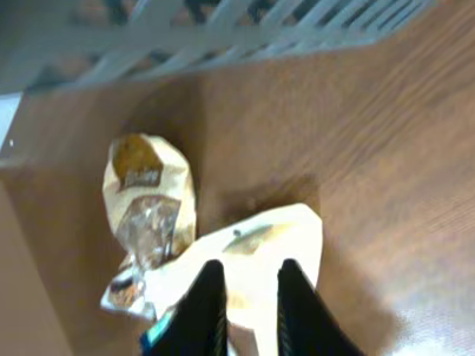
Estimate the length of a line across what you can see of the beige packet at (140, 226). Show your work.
Physical span ≈ 8.7 cm
Endpoints: (109, 226), (194, 227)
Apparent span = √((194 − 109)² + (227 − 226)²) = 85 px
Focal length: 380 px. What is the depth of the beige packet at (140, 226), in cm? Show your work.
Distance from the camera = focal length × physical span ÷ apparent span = 380 × 8.7 ÷ 85 = 38.9 cm
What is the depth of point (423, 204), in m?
0.269
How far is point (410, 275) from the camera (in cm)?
28.2
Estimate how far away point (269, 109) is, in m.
0.337
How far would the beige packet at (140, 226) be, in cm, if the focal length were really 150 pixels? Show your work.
Distance from the camera = focal length × physical span ÷ apparent span = 150 × 8.7 ÷ 85 = 15.4 cm
